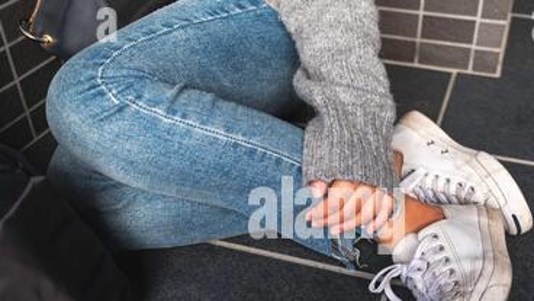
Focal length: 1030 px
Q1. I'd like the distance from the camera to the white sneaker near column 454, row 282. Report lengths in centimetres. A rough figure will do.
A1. About 138 cm

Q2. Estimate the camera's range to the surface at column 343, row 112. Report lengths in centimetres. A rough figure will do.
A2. About 130 cm

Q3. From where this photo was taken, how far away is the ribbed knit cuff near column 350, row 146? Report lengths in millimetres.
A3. About 1279 mm

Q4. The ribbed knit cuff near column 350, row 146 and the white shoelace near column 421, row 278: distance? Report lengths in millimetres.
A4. About 237 mm

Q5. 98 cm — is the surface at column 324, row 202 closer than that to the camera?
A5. No

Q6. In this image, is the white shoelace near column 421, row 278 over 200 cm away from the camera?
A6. No

